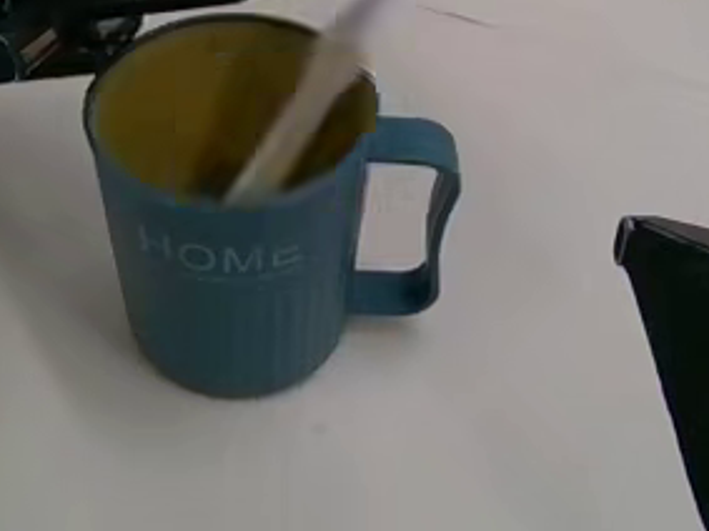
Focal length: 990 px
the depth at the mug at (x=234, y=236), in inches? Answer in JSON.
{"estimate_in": 9.3}

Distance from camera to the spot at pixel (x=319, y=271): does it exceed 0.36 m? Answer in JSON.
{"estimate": false}

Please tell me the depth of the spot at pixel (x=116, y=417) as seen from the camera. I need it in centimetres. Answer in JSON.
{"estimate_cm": 30.0}

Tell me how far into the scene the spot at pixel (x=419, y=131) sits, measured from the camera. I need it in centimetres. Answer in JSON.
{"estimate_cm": 27.6}

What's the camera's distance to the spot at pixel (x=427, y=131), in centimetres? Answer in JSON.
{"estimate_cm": 27.7}

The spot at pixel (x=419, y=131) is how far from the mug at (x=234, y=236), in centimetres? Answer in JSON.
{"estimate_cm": 6.8}

